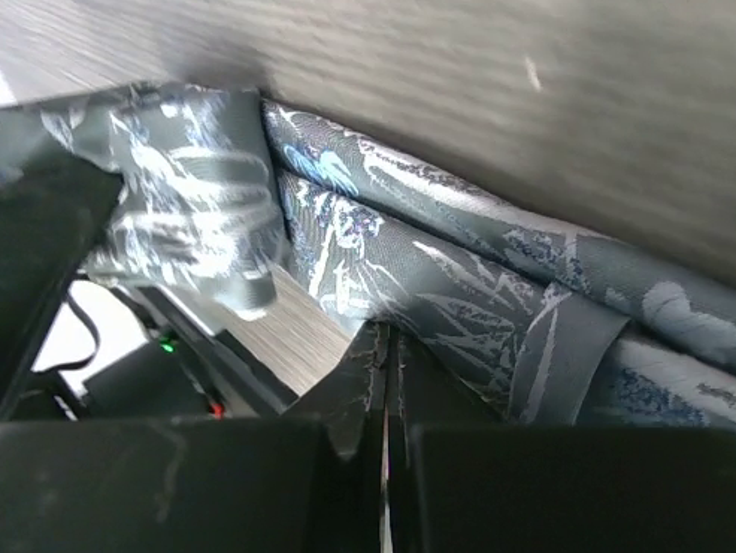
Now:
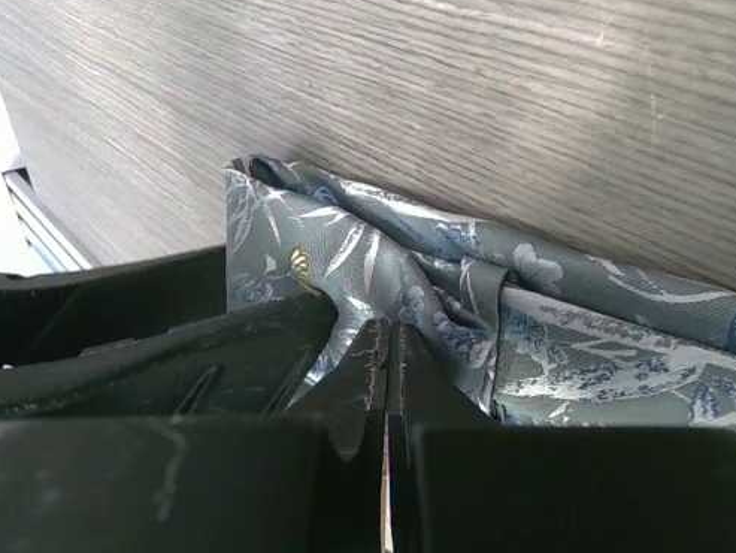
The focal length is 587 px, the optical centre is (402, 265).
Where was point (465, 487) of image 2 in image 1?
on the gripper
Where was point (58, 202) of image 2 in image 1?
hidden
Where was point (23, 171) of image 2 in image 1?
hidden
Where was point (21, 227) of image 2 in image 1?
hidden
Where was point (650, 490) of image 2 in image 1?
on the gripper
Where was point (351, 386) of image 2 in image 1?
on the gripper
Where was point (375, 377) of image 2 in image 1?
on the gripper
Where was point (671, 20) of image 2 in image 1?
out of view
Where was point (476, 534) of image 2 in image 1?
on the gripper
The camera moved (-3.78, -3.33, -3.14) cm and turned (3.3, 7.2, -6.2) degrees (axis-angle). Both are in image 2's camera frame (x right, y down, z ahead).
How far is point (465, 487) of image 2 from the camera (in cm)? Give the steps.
Match in image 1: it moves with the camera, so can't triangulate
Depth ~ 3.3 cm
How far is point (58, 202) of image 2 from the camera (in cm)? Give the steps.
Match in image 1: hidden, so can't triangulate
Depth ~ 41.8 cm
